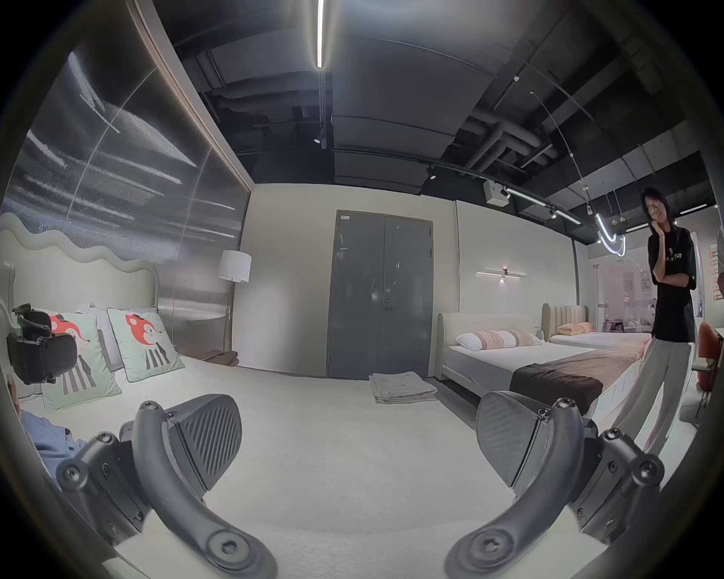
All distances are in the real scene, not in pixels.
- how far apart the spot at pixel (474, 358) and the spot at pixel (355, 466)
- roughly 6.5 feet
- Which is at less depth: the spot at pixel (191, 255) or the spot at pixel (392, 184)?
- the spot at pixel (191, 255)
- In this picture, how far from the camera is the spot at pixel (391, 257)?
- roughly 9.7 feet
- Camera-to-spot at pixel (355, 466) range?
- roughly 1.5 feet
